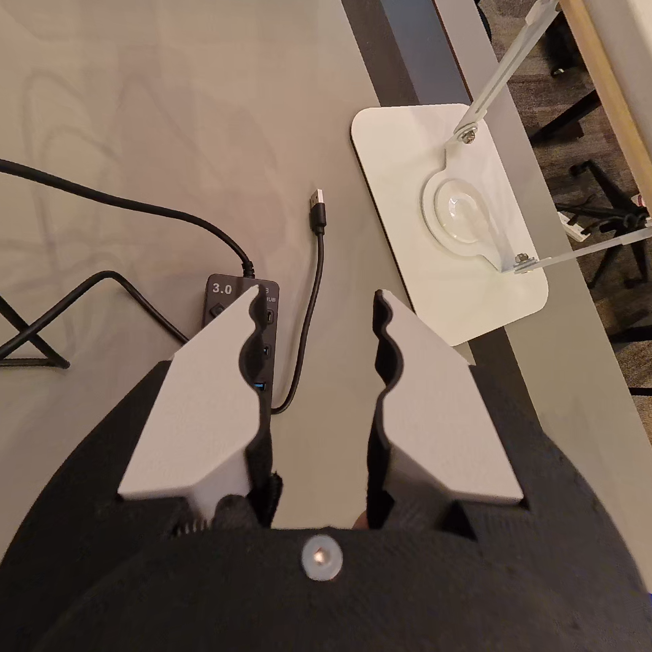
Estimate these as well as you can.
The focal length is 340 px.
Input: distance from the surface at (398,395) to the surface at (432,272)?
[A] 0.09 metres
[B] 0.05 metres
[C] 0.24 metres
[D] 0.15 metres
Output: [C] 0.24 metres
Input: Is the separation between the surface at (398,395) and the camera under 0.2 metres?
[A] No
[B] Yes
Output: [B] Yes
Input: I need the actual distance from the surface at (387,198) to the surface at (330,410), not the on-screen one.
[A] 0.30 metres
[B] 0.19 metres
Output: [B] 0.19 metres
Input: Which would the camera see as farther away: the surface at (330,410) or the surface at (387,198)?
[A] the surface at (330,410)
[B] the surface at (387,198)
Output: [B] the surface at (387,198)
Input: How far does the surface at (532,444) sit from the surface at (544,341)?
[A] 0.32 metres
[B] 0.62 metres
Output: [A] 0.32 metres
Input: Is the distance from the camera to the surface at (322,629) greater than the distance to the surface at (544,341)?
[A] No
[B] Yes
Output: [A] No
